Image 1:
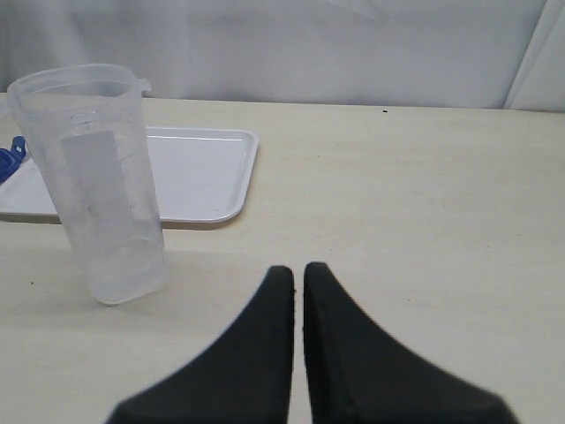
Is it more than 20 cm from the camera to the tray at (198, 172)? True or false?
true
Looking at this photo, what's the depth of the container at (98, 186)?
In this image, the depth of the container at (98, 186) is roughly 29.0 cm.
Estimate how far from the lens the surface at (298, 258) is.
The distance between the lens and the surface at (298, 258) is 40.2 cm.
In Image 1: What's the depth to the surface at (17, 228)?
The z-distance from the camera to the surface at (17, 228) is 42.9 cm.
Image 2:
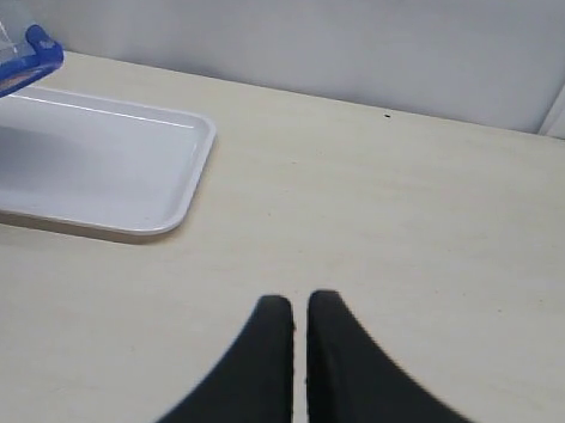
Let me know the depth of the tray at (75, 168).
The distance from the camera to the tray at (75, 168) is 48.9 cm.
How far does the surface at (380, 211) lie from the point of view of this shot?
The z-distance from the camera to the surface at (380, 211) is 51.4 cm.
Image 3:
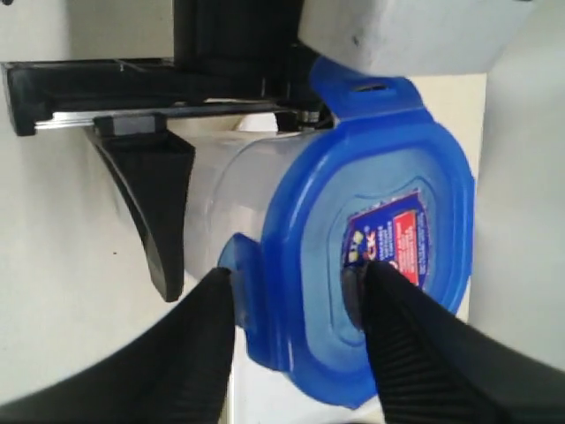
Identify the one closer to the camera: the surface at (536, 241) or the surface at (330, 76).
Between the surface at (330, 76) and the surface at (536, 241), the nearer to the camera turns out to be the surface at (330, 76).
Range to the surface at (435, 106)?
From where the picture was taken, the surface at (435, 106) is about 37.7 cm away.
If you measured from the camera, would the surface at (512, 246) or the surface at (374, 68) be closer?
Comparing the surface at (512, 246) with the surface at (374, 68), the nearer to the camera is the surface at (374, 68).
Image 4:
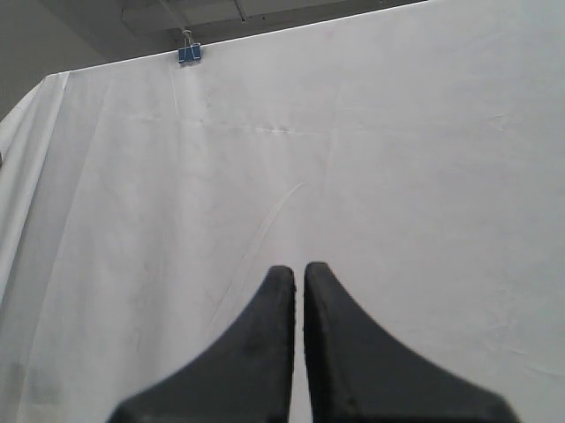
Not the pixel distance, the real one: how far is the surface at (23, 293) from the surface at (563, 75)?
The surface at (23, 293) and the surface at (563, 75) are 105.8 cm apart.
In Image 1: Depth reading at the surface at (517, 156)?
The surface at (517, 156) lies at roughly 57.1 cm from the camera.
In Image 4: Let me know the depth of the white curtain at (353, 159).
The distance between the lens and the white curtain at (353, 159) is 77.8 cm.
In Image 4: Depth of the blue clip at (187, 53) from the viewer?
Looking through the camera, the blue clip at (187, 53) is about 96.9 cm away.
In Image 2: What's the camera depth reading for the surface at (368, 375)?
The surface at (368, 375) lies at roughly 8.3 cm from the camera.
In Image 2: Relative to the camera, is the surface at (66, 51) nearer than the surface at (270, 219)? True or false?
false
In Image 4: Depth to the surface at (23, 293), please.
The surface at (23, 293) is at a depth of 87.2 cm.
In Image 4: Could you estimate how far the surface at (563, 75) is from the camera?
The depth at the surface at (563, 75) is 71.5 cm.
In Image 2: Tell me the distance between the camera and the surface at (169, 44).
From the lens, the surface at (169, 44) is about 69.2 cm away.
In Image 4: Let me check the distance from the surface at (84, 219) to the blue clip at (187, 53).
A string stretched from the surface at (84, 219) to the blue clip at (187, 53) would measure 41.7 cm.
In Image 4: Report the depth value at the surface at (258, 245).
The camera is separated from the surface at (258, 245) by 77.4 cm.
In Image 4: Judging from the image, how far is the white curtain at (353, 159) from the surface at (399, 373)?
Going straight from the white curtain at (353, 159) to the surface at (399, 373) covers 72.8 cm.
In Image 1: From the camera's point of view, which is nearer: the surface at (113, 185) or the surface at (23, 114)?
Between the surface at (113, 185) and the surface at (23, 114), the one closer to the camera is the surface at (23, 114).
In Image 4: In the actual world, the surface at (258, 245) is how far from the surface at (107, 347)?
The Euclidean distance from the surface at (258, 245) to the surface at (107, 347) measures 33.4 cm.
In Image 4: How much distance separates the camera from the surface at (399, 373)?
The range from the camera to the surface at (399, 373) is 6.4 cm.
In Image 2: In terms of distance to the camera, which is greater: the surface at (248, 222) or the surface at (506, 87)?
Given the surface at (248, 222) and the surface at (506, 87), the farther one from the lens is the surface at (506, 87).
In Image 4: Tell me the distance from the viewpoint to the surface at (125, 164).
The surface at (125, 164) appears at a camera distance of 91.0 cm.
